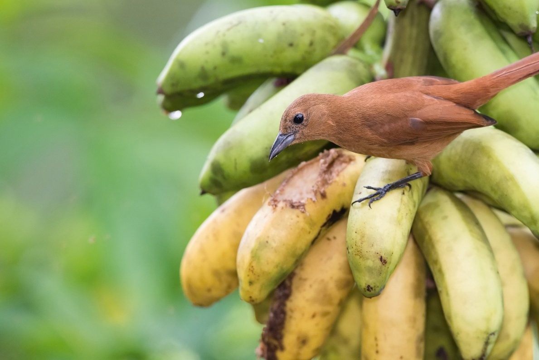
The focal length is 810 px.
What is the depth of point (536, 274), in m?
0.48
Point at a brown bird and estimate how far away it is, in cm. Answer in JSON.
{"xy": [408, 112], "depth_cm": 41.8}
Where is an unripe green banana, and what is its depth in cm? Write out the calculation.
Location: (249, 48)
Edges: (157, 78), (337, 22)
Span in the image = √((337 − 157)² + (78 − 22)²) = 189 px
Physical span ≈ 10.8 cm
Distance = focal length × physical span / span in the image = 810 × 10.8 / 189 = 46.3 cm
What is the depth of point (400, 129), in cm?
41.7
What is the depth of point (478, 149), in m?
0.42
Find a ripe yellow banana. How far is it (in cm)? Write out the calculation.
Location: (294, 219)
Edges: (239, 292), (350, 151)
Span in the image = √((350 − 239)² + (292 − 151)²) = 179 px
Physical span ≈ 9.6 cm
Distance = focal length × physical span / span in the image = 810 × 9.6 / 179 = 43.4 cm
